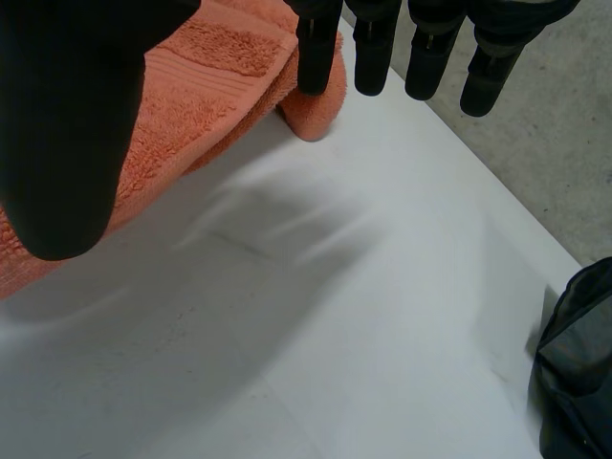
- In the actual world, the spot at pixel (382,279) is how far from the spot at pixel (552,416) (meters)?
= 0.157
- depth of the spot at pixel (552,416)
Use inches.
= 10.5
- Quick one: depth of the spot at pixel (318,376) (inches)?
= 7.4
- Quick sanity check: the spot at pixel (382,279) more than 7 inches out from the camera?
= Yep.
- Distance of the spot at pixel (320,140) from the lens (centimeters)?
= 33.0
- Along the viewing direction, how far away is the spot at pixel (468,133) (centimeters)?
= 59.6
